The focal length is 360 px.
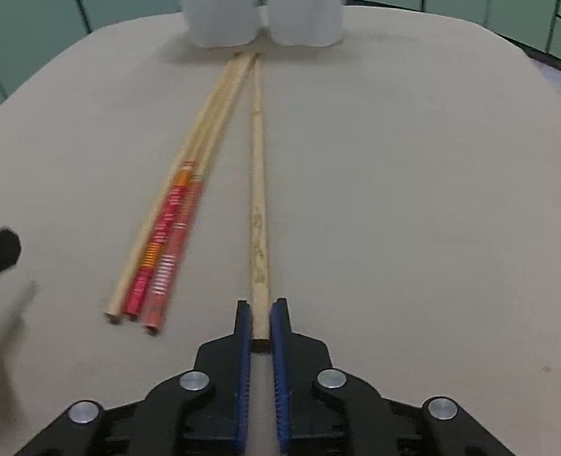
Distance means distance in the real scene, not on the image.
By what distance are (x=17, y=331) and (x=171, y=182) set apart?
110mm

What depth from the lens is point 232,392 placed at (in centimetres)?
7.6

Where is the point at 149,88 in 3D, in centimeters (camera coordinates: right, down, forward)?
(-10.3, -11.1, 25.6)

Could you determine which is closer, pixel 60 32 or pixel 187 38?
pixel 187 38

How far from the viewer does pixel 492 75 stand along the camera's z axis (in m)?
0.24

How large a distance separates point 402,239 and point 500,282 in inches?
1.93

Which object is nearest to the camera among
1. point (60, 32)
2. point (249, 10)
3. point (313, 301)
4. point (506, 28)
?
point (313, 301)

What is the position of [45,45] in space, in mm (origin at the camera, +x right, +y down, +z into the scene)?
(-875, -684, 1009)

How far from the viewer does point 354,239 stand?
0.15 metres

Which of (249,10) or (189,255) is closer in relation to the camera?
(189,255)

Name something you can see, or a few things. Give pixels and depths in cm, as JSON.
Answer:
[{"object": "plain wooden chopstick", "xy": [257, 200], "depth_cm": 16.6}, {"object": "beige table", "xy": [436, 182], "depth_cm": 17.0}]

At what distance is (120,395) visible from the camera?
0.374ft

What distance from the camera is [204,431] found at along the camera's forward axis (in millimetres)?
64

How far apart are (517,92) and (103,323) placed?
0.32 meters

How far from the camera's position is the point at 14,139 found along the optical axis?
0.24m

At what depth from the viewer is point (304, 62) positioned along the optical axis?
0.26 meters

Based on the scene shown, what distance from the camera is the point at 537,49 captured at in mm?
1329

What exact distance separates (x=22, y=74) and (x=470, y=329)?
57.76 inches
